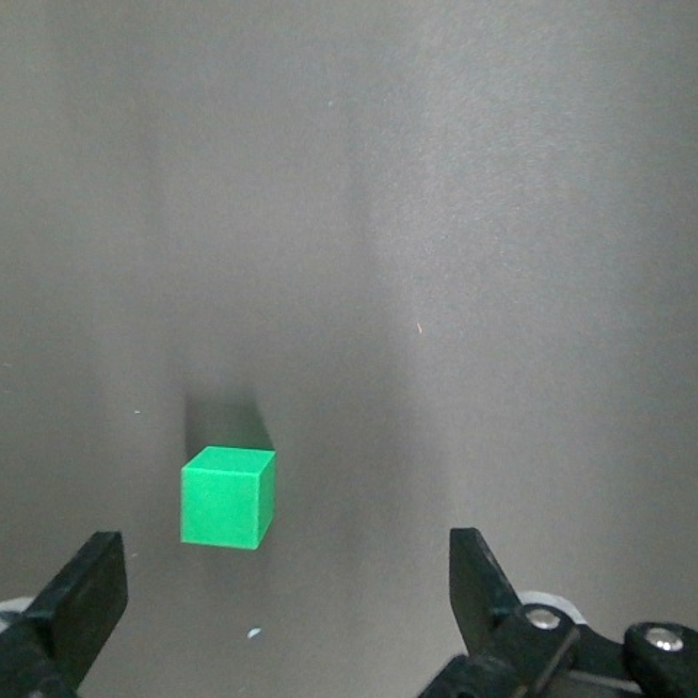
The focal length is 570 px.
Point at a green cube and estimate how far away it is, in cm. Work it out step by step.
Position in the image: (227, 483)
Endpoints: (226, 545), (229, 448)
Span in the image = √((229 - 226)² + (545 - 448)²) = 97 px
Actual span ≈ 4.5 cm
Depth = focal length · actual span / span in the image = 570 · 4.5 / 97 = 26.4 cm
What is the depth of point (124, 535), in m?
0.29
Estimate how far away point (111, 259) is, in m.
0.28
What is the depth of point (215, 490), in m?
0.25
